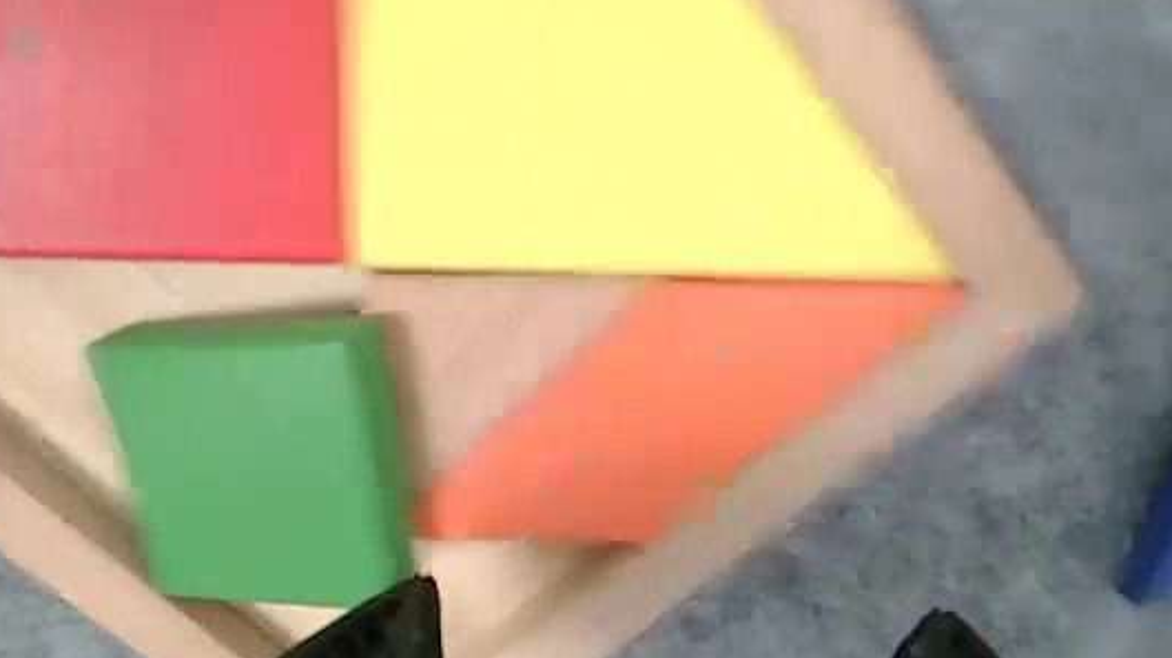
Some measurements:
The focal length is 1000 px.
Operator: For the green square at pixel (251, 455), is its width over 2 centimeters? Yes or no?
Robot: yes
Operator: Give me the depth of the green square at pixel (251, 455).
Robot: 12.7 centimeters from the camera.
